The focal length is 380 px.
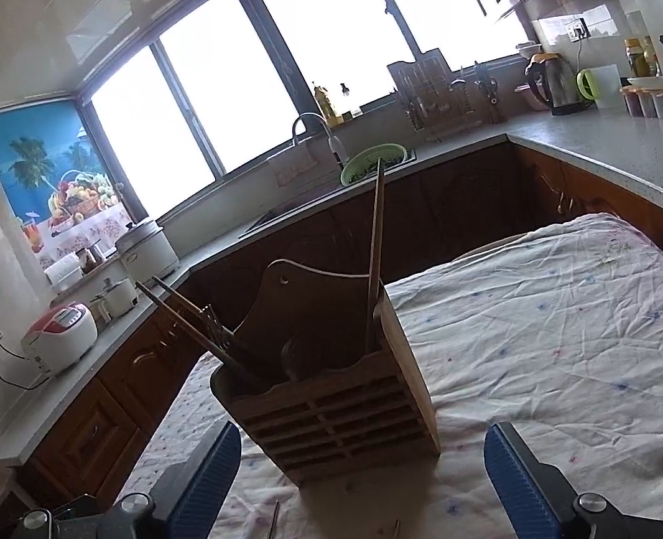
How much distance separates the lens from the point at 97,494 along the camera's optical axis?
2.685 ft

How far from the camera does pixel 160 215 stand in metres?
2.34

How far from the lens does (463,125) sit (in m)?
1.53

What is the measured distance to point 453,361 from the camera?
37.2 centimetres

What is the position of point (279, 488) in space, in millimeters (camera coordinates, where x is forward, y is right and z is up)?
(317, -53, -204)

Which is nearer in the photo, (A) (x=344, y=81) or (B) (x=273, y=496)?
(B) (x=273, y=496)

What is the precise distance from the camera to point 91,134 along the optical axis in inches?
83.51

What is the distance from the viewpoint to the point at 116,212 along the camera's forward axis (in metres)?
2.18

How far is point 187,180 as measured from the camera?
225.3cm

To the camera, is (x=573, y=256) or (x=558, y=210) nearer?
(x=573, y=256)

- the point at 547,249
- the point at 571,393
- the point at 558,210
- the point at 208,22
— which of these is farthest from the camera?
the point at 208,22

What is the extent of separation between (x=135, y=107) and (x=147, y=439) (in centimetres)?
202.5

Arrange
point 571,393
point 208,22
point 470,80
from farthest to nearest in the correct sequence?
point 208,22
point 470,80
point 571,393

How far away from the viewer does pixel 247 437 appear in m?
0.41

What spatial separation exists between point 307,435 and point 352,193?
1.16m

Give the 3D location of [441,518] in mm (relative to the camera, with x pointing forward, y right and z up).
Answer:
(219, 76, -173)

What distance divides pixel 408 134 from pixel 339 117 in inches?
13.73

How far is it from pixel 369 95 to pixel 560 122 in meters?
1.11

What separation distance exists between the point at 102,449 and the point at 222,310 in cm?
85.3

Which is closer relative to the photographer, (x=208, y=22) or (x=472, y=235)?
(x=472, y=235)

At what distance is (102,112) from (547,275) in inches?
108.43

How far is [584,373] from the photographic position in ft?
0.87

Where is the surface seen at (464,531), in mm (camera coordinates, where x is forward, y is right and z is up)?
(201, 88, -174)
